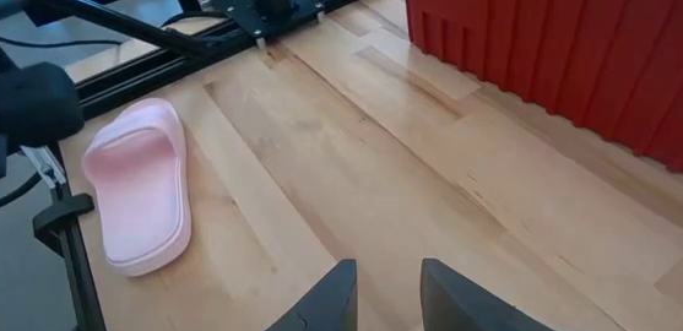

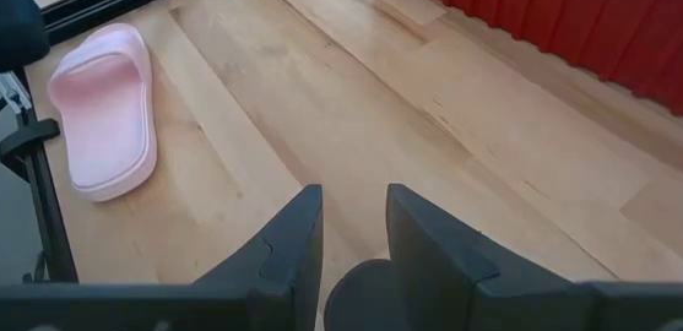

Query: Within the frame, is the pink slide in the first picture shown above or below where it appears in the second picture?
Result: below
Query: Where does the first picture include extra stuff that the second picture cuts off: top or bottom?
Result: top
